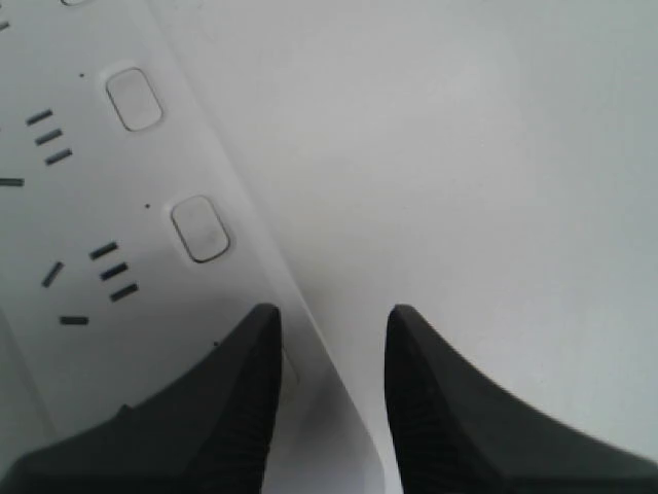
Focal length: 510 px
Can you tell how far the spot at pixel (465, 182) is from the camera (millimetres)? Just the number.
179
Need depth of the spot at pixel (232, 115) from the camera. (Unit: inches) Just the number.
6.7
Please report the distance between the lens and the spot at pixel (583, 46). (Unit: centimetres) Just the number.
18.8
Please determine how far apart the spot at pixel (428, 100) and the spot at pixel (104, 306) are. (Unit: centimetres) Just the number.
12.4
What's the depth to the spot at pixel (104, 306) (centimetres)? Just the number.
13.5
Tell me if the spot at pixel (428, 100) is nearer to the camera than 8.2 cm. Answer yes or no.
no
